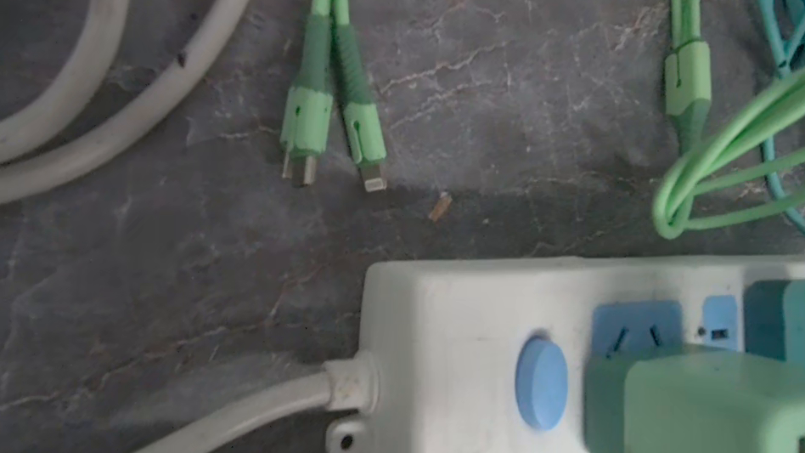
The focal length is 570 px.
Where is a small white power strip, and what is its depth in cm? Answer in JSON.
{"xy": [447, 445], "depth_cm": 12.4}
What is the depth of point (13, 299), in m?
0.115
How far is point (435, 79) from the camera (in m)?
0.158
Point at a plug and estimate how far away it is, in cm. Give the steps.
Location: (306, 123)
Opposite edges: (294, 183), (327, 17)
Apparent size = √((327 − 294)² + (183 − 17)²) = 169 px
Physical size ≈ 3.7 cm
Depth = focal length × physical size / apparent size = 570 × 3.7 / 169 = 12.5 cm
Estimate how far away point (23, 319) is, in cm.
11.5
